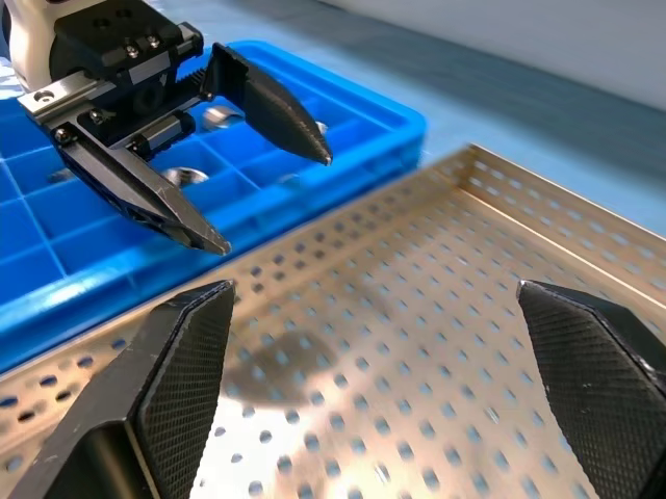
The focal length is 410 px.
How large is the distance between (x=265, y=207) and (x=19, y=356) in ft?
0.409

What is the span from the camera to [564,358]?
8.2 centimetres

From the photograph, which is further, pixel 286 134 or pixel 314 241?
pixel 314 241

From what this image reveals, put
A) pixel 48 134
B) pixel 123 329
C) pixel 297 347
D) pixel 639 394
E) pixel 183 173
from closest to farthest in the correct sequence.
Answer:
1. pixel 639 394
2. pixel 48 134
3. pixel 123 329
4. pixel 297 347
5. pixel 183 173

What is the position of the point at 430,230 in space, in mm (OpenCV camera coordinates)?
(73, -13, 288)

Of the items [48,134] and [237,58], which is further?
[237,58]

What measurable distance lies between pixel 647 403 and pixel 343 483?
0.140 m

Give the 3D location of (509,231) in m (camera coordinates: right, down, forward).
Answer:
(0.130, -0.013, 0.290)

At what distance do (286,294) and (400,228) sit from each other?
9.8cm

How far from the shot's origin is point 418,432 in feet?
0.616

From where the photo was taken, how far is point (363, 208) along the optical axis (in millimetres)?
257

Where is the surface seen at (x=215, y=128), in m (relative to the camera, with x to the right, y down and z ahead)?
(-0.085, -0.094, 0.317)

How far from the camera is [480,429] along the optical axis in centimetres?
18.9

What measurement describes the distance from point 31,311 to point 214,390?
12.4 centimetres

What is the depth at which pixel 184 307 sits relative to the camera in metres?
0.079

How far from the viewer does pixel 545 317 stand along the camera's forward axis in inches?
3.52

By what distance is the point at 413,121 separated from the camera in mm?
286

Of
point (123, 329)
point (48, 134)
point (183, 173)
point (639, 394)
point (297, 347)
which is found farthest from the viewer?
point (183, 173)

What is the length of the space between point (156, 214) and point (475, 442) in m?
0.169

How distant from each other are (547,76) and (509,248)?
0.333 meters

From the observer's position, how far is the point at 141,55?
0.157 m

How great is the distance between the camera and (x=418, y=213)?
0.301 m

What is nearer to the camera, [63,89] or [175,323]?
[175,323]
